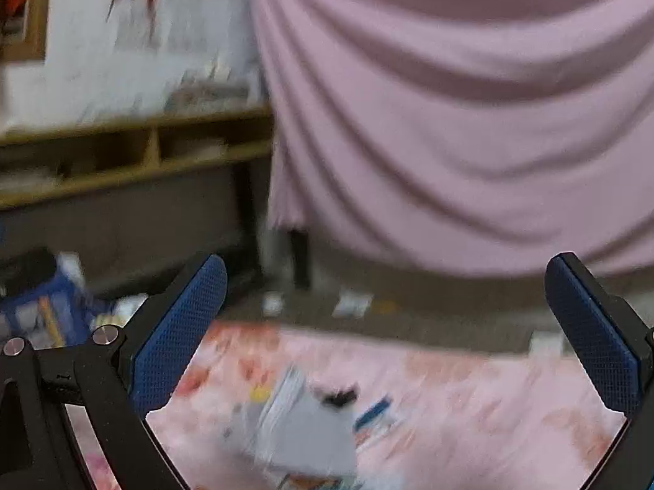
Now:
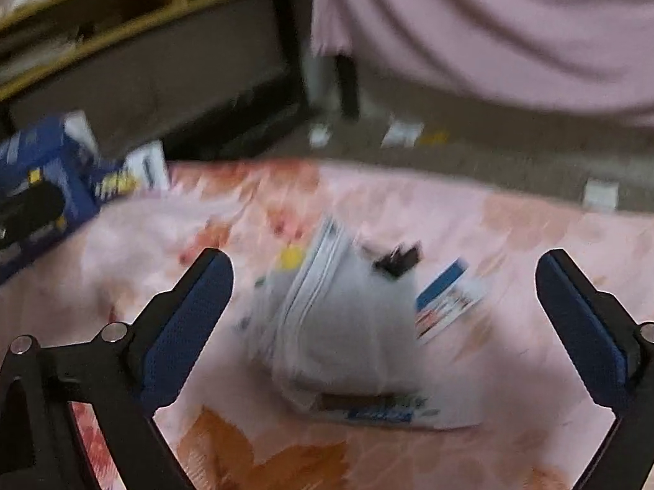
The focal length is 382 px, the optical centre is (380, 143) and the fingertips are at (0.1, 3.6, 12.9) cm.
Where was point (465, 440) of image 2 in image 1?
out of view
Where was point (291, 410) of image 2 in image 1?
[265, 489]
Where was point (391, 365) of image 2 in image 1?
[336, 460]
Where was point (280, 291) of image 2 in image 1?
[253, 414]
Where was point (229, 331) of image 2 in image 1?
[215, 439]
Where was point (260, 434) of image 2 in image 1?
out of view
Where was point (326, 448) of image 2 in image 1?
out of view
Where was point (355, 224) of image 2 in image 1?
[308, 373]
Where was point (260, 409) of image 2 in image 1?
[242, 489]
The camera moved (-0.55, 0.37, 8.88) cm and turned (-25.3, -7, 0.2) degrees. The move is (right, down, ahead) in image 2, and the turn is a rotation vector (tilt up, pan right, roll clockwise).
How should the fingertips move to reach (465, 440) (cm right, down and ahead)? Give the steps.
In image 1: out of view, so can't triangulate
Estimated depth: about 11.6 cm
Right of the camera: about 3.4 cm
Down from the camera: about 11.9 cm
Offset = (right, down, depth) - fingertips = (3.4, 11.9, 11.6) - (0.1, 3.6, 12.9) = (3.3, 8.3, -1.3) cm
Between the fingers? no
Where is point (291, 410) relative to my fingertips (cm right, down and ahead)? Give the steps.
In image 1: (265, 489)
Lens distortion: too large to triangulate
Estimated depth: about 13.2 cm
Right of the camera: about -3.8 cm
Down from the camera: about 11.5 cm
Offset = (right, down, depth) - fingertips = (-3.8, 11.5, 13.2) - (0.1, 3.6, 12.9) = (-3.9, 7.9, 0.3) cm
Between the fingers? no
